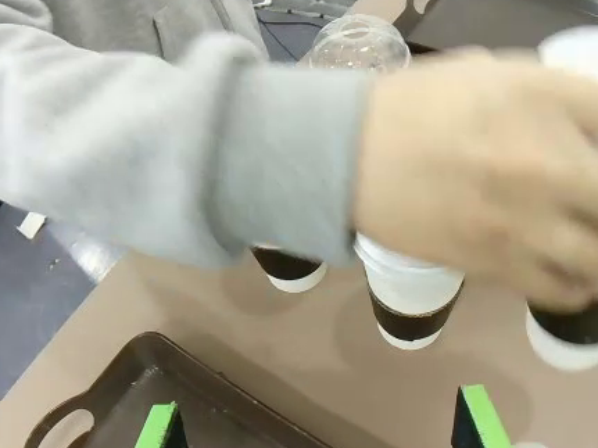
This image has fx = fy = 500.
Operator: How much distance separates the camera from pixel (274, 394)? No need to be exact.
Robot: It's 17 in away.
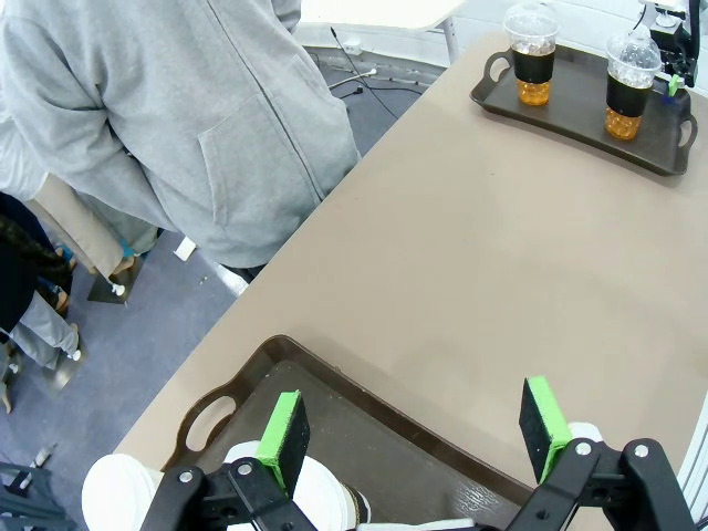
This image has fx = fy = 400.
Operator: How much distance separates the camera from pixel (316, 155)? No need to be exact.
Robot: It's 24 in away.
